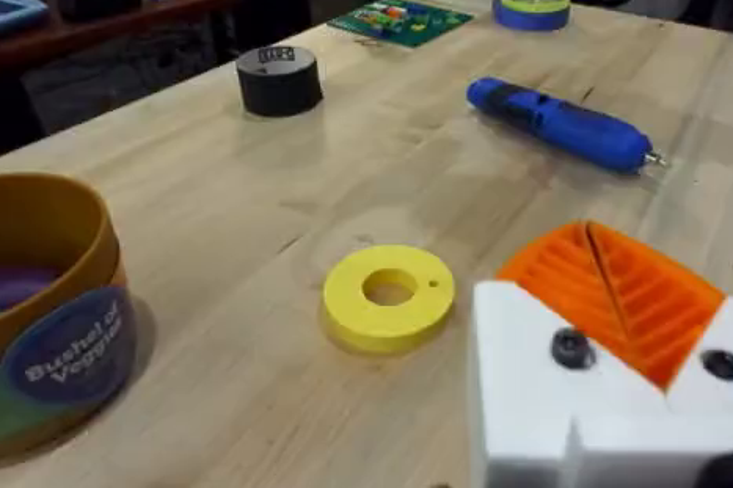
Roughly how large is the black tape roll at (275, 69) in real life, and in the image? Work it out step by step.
Actual size: about 8.0 cm
Opposite edges: (242, 87), (317, 74)
Size in pixels = sqrt((317 - 242)^2 + (87 - 74)^2) = 76 px
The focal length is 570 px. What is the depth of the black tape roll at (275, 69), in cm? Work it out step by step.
Depth = focal length * actual size / size in pixels = 570 * 8.0 / 76 = 60.0 cm
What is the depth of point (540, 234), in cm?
46.3
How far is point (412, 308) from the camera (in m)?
0.371
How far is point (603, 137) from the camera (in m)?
0.523
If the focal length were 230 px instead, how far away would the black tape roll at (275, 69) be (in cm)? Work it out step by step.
Depth = focal length * actual size / size in pixels = 230 * 8.0 / 76 = 24.2 cm
